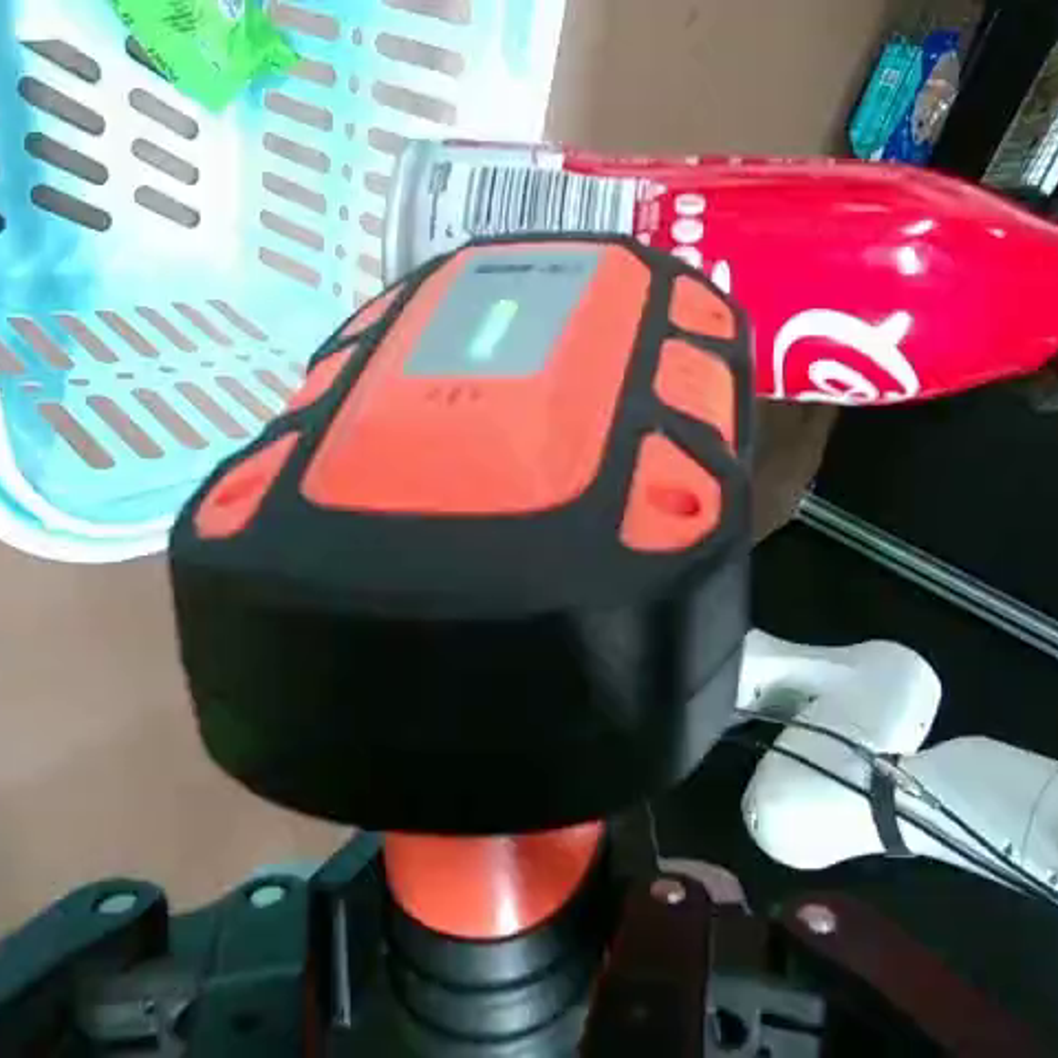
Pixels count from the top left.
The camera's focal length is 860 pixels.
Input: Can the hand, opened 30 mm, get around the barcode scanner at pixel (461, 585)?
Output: No.
